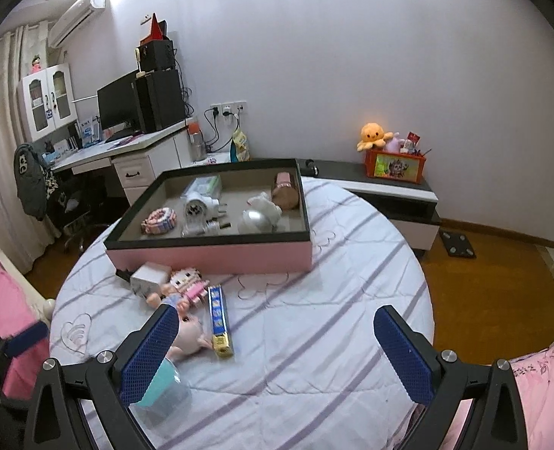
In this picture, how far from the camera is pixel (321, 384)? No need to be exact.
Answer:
The estimated depth of pixel (321, 384) from the camera is 0.16m.
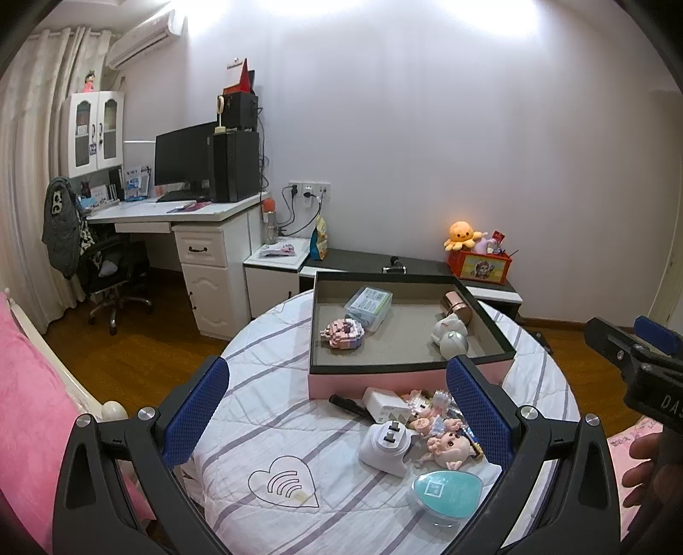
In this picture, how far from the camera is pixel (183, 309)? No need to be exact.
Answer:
The estimated depth of pixel (183, 309) from the camera is 1.60m.
